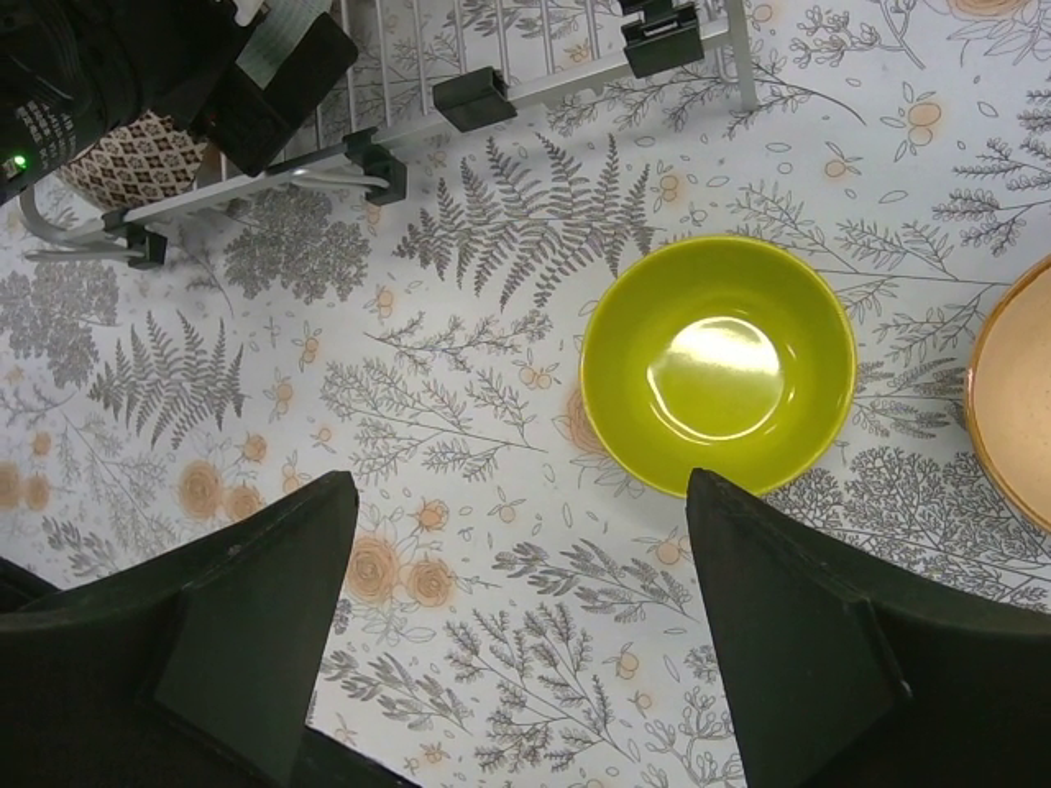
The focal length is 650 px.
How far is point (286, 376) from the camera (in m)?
0.42
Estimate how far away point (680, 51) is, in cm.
26.5
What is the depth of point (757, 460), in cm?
28.9
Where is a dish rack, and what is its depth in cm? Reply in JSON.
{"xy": [421, 73], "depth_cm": 38.7}
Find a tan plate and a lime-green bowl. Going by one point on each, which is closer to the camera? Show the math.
Tan plate: at (1009, 373), depth ≈ 26.1 cm
Lime-green bowl: at (720, 360), depth ≈ 30.9 cm
Compare the depths: 26.1 < 30.9
Closer to the camera: tan plate
